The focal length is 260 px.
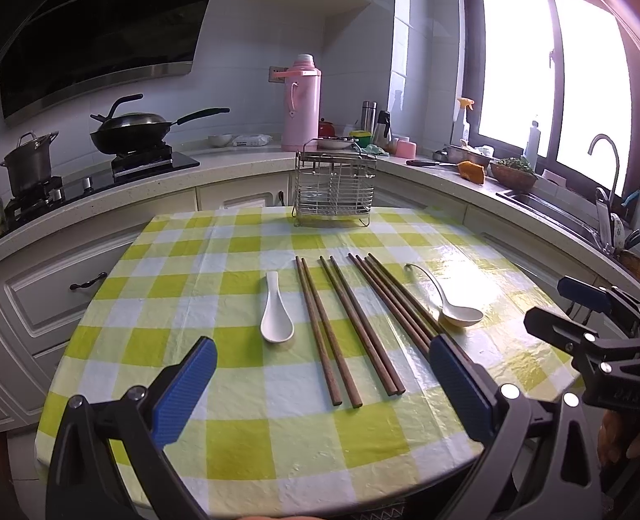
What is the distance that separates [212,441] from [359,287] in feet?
0.89

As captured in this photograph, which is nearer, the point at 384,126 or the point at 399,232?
the point at 399,232

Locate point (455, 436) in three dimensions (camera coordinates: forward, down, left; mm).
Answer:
(169, 161, -124)

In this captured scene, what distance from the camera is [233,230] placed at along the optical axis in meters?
0.49

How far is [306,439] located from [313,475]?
3.4 centimetres

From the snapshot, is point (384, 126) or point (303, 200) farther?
point (384, 126)

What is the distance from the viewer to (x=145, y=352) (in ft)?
0.74

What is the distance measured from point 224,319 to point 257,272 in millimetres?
105

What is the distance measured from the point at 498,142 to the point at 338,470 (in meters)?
1.49

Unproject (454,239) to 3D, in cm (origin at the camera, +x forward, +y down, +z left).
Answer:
(53.4, -4.9, -30.9)

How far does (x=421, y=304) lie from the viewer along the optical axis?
0.33 m

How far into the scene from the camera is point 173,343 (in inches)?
9.62

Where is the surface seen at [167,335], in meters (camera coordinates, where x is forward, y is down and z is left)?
(0.252, 0.087, 0.179)

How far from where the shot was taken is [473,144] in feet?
3.71

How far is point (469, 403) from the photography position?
6.9 centimetres

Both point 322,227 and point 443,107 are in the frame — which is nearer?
point 322,227

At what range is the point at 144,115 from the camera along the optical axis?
57.3 cm

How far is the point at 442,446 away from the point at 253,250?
39.1 centimetres

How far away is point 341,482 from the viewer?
5.55 inches

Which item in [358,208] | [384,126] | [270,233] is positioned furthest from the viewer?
[384,126]

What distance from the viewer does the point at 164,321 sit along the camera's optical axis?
269mm

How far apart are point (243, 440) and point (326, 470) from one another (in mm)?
72

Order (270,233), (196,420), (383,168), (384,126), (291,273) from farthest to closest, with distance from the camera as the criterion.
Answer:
1. (384,126)
2. (383,168)
3. (270,233)
4. (291,273)
5. (196,420)
